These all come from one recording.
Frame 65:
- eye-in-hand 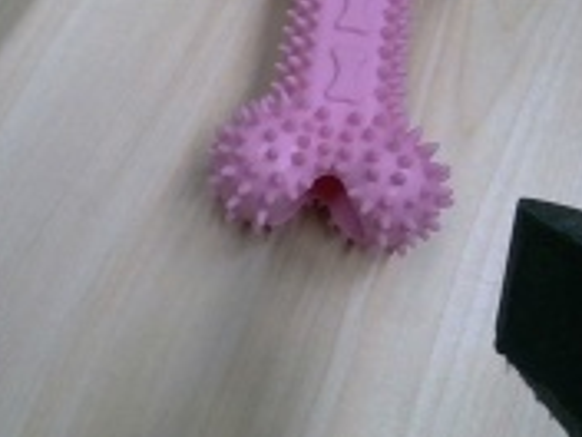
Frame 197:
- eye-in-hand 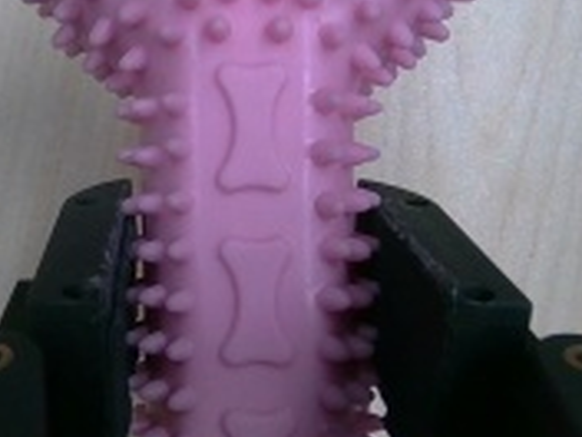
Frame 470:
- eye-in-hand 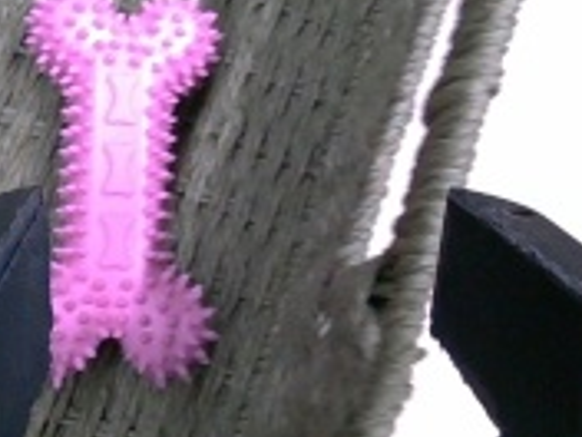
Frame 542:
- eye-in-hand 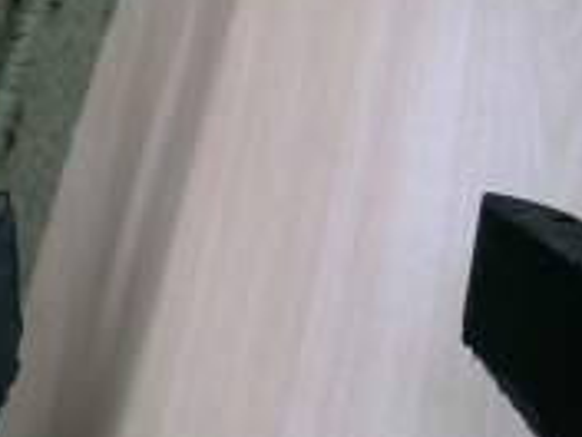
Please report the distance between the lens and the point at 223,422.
234 millimeters.
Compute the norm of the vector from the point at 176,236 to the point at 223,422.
63 millimeters.
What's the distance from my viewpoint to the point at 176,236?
244 millimeters.
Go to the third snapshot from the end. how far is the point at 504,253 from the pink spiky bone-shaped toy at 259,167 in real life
84 millimeters.
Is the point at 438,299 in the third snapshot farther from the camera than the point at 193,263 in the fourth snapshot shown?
No.
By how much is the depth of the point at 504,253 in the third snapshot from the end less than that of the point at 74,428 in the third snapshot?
67 millimeters.
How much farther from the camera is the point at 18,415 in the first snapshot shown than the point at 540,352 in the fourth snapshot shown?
75 millimeters.
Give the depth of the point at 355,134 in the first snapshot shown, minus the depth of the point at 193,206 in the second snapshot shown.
100 millimeters.
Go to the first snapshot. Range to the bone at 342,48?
180 millimeters.
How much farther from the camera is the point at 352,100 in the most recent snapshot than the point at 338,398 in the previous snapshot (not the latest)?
134 millimeters.
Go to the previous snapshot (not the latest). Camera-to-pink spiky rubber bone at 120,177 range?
197 millimeters.
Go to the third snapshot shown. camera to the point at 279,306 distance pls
231 millimeters.
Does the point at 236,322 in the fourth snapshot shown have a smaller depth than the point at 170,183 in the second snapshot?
No.
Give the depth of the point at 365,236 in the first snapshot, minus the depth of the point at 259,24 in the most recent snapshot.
-85 millimeters.
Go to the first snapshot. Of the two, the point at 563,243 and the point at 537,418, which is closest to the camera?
The point at 563,243.
